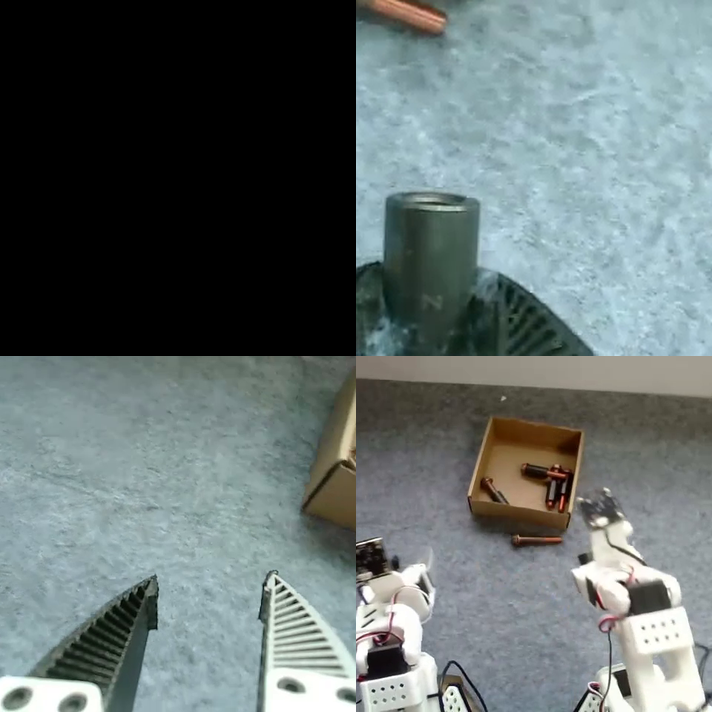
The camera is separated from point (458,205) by 113 millimetres.
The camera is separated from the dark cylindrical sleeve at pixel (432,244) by 110 millimetres.
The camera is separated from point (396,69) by 206 millimetres.
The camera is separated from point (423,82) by 208 millimetres.
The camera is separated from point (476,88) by 212 millimetres.
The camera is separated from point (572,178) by 217 millimetres.
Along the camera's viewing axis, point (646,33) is 225 millimetres out.
